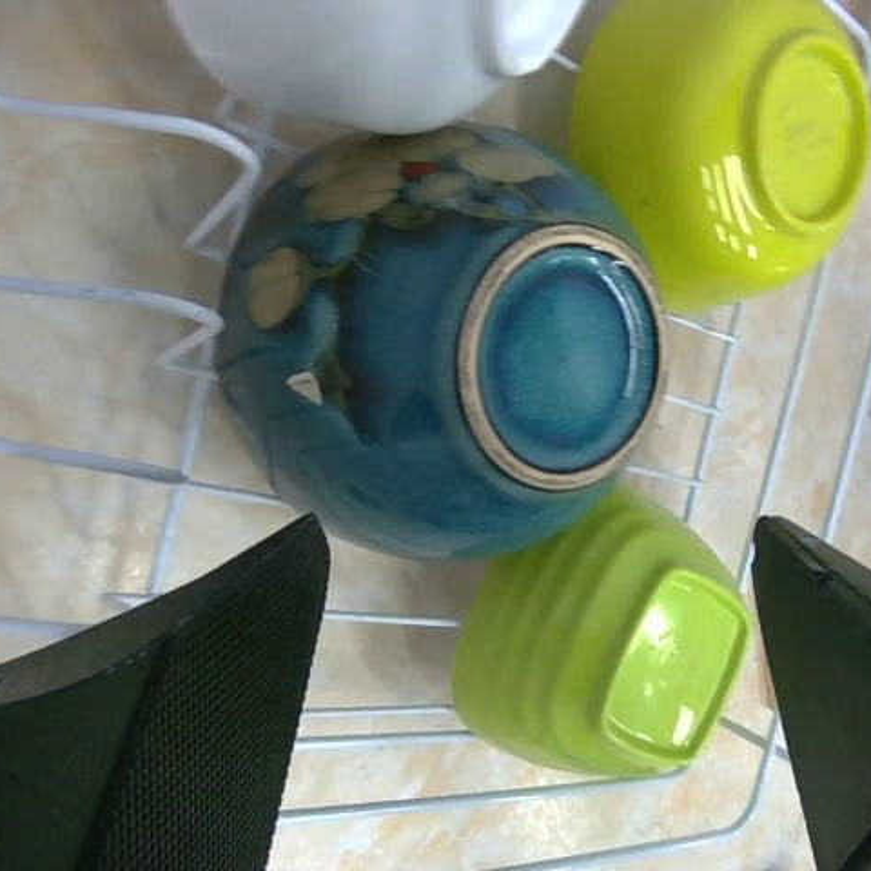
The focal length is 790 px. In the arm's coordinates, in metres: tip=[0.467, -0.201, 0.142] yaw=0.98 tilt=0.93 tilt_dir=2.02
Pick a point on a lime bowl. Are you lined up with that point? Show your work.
Lime bowl: at (712, 155)
Going straight down, the gripper lands at: (457, 507)
Error right in the picture ≈ 0.086 m
Error up in the picture ≈ 0.090 m
Picture right, in the arm's axes = (cos(yaw), sin(yaw)) = (cos(0.98), sin(0.98)) = (0.557, 0.830)
Picture up, in the arm's axes = (-sin(yaw), cos(yaw)) = (-0.830, 0.557)
Move = error right × picture right + error up × picture up = 0.086 × (0.557, 0.830) + 0.090 × (-0.830, 0.557) = (-0.027, 0.122) m
Goal = tip + move = (0.467, -0.201) + (-0.027, 0.122) = (0.440, -0.079) m
Distance to move = √((-0.027)² + 0.122²) = 0.125 m
Lined up (within 0.02 m)? 0.125 ≥ 0.02, so no
